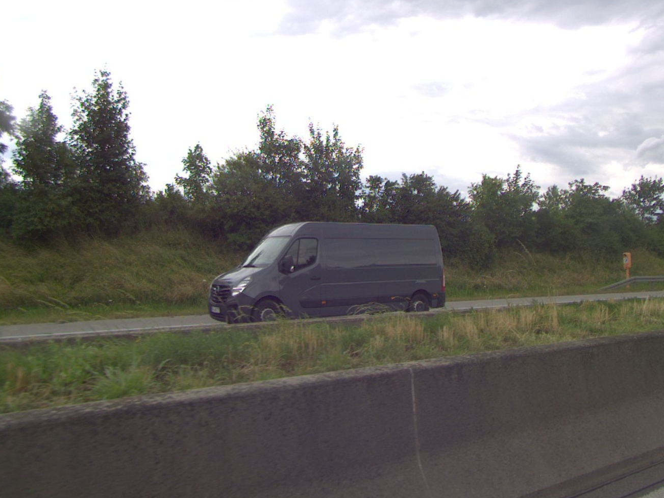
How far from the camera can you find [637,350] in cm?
416

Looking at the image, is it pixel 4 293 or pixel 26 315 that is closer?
pixel 26 315

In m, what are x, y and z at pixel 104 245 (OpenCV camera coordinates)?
(-9.06, -0.15, 19.60)

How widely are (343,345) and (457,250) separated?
35.5 feet

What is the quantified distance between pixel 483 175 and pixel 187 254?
2061 centimetres

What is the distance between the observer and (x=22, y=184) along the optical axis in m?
19.9

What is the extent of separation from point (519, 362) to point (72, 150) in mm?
21256

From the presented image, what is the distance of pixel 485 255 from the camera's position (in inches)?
572

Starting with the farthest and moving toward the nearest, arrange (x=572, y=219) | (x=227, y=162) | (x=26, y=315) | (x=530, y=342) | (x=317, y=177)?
1. (x=572, y=219)
2. (x=317, y=177)
3. (x=227, y=162)
4. (x=26, y=315)
5. (x=530, y=342)

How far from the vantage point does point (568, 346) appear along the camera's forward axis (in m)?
3.61

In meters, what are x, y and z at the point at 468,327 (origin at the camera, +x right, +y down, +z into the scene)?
(1.11, 0.61, 4.16)

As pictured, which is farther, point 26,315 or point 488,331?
point 26,315

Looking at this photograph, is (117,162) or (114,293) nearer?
(114,293)

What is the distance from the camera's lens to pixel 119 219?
21.6 meters

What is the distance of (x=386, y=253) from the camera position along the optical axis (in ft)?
41.4

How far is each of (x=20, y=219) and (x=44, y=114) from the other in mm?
7879

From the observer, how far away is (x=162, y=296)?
1797 cm

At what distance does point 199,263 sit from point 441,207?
15.0 meters

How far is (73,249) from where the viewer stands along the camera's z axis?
752 inches

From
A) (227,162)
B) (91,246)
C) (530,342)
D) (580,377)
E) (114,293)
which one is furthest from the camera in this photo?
(227,162)

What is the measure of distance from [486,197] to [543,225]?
242 inches

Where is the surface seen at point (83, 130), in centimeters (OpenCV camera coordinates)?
(-1015, -465, 2003)

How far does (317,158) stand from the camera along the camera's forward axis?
2726 centimetres
